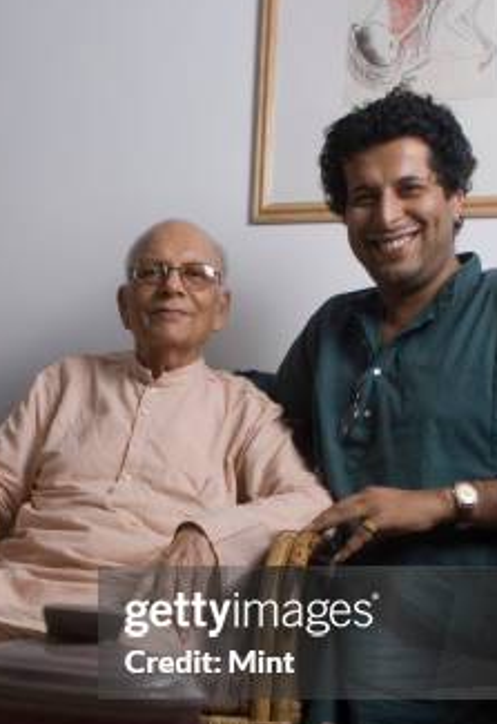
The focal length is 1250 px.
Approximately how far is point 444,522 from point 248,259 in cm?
100

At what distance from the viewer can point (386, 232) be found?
7.57ft

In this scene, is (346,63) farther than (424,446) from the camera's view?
Yes

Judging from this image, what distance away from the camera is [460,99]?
275cm

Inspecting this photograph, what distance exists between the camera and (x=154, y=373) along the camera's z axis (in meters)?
2.47

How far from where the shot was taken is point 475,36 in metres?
2.77

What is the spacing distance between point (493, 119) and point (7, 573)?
4.63 ft

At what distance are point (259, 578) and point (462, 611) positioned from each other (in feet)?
1.09

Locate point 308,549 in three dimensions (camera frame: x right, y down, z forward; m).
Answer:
(0.09, 0.29, 1.96)

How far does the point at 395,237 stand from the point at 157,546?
0.71m

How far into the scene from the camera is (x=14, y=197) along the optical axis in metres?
3.06

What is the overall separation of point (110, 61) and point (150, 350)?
912 millimetres

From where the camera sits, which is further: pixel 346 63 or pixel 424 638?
pixel 346 63

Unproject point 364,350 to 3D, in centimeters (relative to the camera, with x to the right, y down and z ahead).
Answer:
(22, -2, 237)

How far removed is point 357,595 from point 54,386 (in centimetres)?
80

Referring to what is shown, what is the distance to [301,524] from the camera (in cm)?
215

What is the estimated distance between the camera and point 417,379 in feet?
7.31

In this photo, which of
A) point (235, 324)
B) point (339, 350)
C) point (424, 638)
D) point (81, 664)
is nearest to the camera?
point (81, 664)

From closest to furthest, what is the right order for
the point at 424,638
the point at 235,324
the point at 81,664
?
the point at 81,664 → the point at 424,638 → the point at 235,324

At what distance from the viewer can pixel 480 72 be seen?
108 inches

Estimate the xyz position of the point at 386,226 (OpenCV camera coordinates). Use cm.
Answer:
(25, -25, 231)

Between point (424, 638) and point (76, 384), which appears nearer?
point (424, 638)

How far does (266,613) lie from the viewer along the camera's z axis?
196cm
